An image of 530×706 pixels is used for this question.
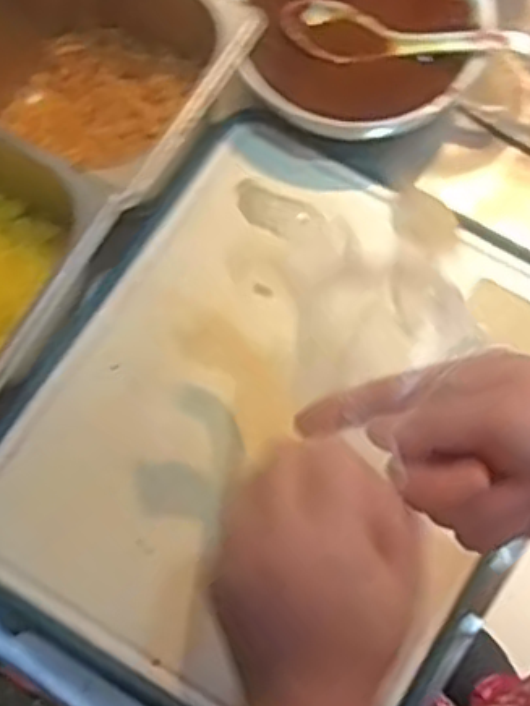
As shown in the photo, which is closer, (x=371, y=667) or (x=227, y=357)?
(x=371, y=667)

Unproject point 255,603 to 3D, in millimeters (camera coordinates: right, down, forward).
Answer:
(-4, 96, 368)

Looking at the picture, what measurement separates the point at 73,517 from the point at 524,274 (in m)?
0.324

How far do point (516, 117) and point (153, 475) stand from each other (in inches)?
14.26

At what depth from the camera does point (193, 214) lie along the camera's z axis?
25.62 inches

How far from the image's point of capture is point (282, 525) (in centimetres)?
36.4

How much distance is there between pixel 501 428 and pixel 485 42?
0.366m

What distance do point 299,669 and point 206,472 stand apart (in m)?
0.239

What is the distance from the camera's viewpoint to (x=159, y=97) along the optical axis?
65.8 cm

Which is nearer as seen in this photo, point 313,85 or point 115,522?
point 115,522

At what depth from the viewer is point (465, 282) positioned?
626mm

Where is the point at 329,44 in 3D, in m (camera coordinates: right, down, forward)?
(0.045, -0.213, 0.668)

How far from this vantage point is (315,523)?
363mm

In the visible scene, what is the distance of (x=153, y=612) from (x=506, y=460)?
0.287 metres

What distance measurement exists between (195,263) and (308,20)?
189mm

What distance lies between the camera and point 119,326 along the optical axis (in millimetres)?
632

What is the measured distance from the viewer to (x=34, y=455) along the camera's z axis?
0.604 m

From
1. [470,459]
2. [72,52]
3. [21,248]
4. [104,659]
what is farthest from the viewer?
[72,52]

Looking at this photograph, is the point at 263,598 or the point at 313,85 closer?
the point at 263,598

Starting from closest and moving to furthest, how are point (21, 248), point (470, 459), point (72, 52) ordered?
1. point (470, 459)
2. point (21, 248)
3. point (72, 52)

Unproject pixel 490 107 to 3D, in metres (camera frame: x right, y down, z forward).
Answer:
(0.159, -0.173, 0.674)

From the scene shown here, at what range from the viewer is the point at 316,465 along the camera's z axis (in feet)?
1.222

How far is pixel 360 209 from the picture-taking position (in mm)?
647
